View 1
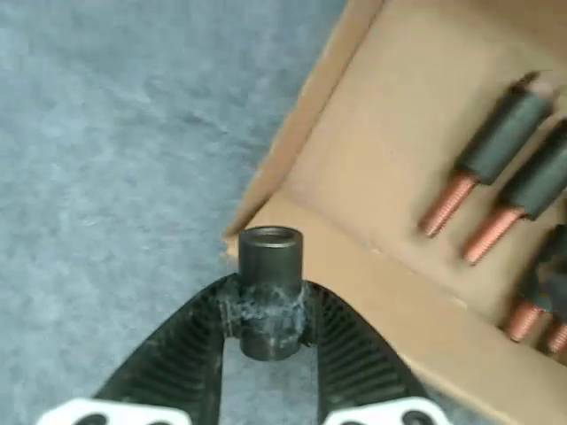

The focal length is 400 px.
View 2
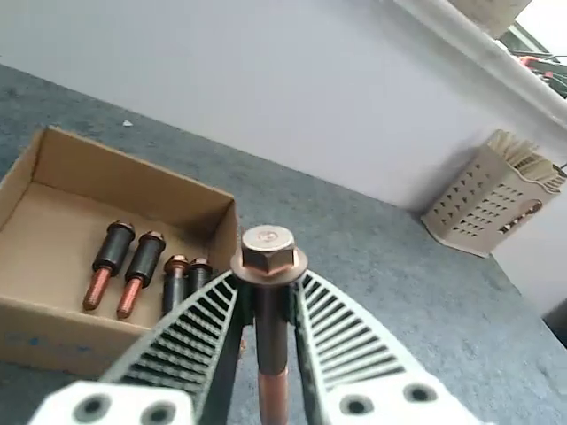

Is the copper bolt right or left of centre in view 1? Right.
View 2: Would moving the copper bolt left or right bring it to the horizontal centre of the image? Right.
